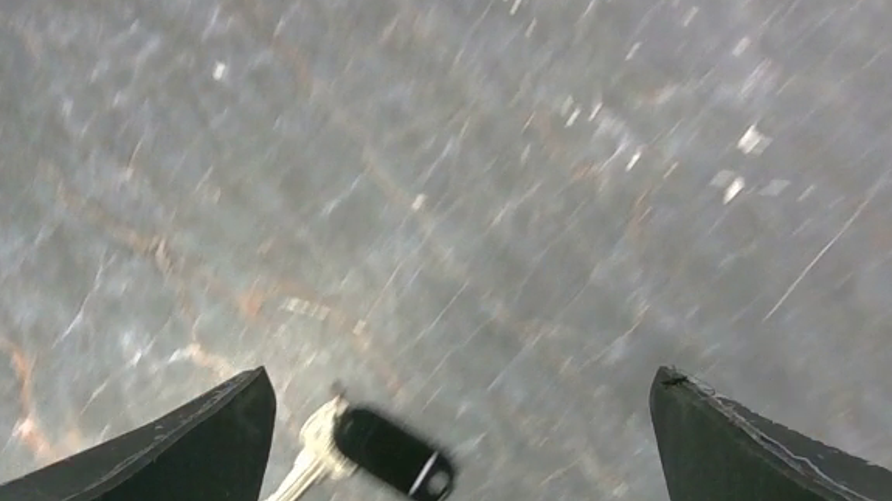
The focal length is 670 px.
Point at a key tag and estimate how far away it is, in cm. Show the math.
Position in the image: (377, 444)
Endpoints: (339, 420), (451, 490)
Apparent size = √((451 − 339)² + (490 − 420)²) = 132 px
Physical size ≈ 4.8 cm
Distance = focal length × physical size / apparent size = 670 × 4.8 / 132 = 24.4 cm
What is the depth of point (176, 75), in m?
0.285
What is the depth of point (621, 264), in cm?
26.4
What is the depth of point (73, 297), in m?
0.258
